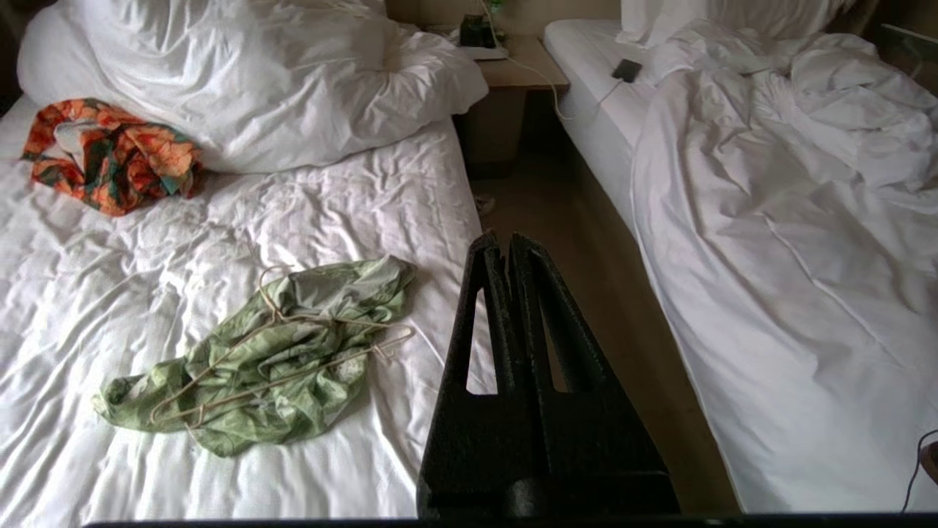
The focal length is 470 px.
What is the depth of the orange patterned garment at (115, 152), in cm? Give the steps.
Real size ≈ 23.5 cm
Edges: (94, 209), (131, 113)
Size in pixels = √((131 − 94)² + (209 − 113)²) = 103 px
Depth = focal length × real size / size in pixels = 470 × 23.5 / 103 = 107.2 cm
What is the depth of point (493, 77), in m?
1.753
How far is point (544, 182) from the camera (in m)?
2.197
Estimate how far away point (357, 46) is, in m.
1.181
